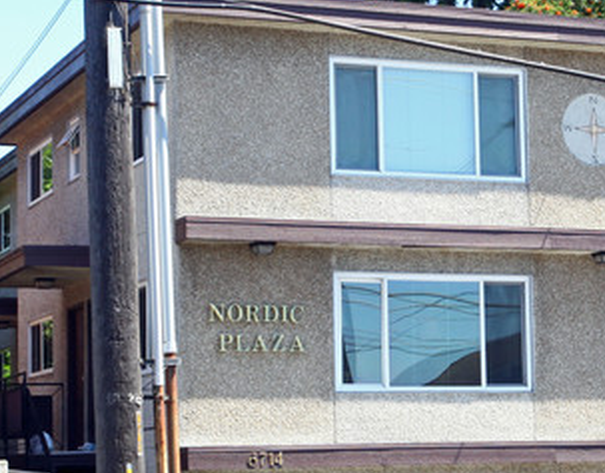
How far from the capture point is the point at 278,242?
20214mm

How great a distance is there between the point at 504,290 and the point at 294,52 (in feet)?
14.4

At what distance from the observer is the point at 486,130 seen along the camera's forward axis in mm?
21894

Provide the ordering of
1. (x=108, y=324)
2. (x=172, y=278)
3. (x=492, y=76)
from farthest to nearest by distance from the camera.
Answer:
(x=492, y=76) → (x=172, y=278) → (x=108, y=324)

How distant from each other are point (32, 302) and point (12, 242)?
2.96 metres

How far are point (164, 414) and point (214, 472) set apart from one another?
6.09 meters

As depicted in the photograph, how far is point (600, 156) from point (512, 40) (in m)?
2.13

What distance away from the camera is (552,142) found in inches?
871

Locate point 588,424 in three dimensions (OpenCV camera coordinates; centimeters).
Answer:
(400, 263, 2182)

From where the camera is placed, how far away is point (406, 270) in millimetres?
21234

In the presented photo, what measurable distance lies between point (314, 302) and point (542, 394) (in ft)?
11.7

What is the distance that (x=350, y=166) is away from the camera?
21.2m

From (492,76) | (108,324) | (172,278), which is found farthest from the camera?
(492,76)

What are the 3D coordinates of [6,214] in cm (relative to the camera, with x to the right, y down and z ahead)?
(-580, -42, 3157)

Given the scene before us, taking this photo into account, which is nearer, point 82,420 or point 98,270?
point 98,270

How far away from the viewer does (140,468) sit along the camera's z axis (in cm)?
1330

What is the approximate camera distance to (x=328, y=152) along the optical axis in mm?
20963

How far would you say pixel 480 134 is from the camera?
21.8 metres

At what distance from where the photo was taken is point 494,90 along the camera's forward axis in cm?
2197

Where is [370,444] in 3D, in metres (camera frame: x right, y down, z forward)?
(0.89, 2.73, 20.64)

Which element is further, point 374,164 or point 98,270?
point 374,164

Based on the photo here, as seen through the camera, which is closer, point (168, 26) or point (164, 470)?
point (164, 470)

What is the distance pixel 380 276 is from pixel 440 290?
3.03 feet
